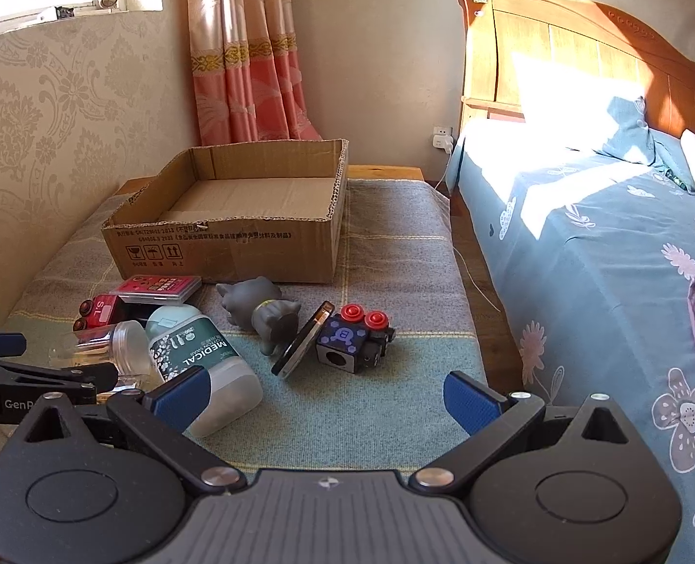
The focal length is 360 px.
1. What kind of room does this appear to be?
It looks like a bedroom with a sunlit bed.
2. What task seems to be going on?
Picking up small items, perhaps to box them
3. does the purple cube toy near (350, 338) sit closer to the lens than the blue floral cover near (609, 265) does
Yep.
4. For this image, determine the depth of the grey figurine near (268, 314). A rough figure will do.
Approximately 28 centimeters.
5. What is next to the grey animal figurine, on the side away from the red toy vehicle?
A thin, dark flat object with an orange-brown edge is leaning next to it.
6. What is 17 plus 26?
43
